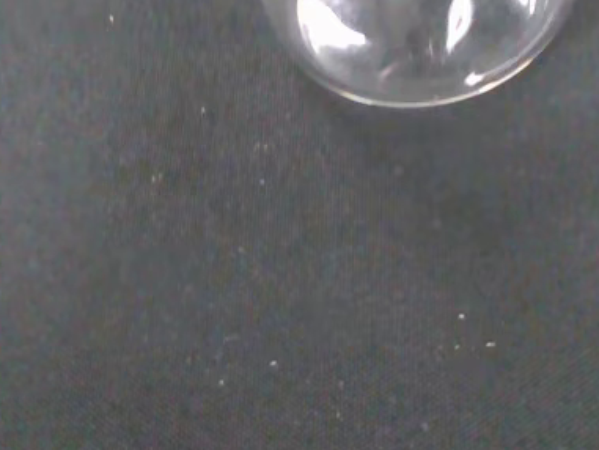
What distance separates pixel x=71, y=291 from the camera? 7.0 in.
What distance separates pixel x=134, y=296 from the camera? 6.9 in.
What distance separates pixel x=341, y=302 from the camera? 6.6 in.
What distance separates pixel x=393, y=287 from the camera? 6.6 in.
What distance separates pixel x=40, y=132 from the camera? 7.6 in.
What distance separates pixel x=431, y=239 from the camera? 6.7 in.
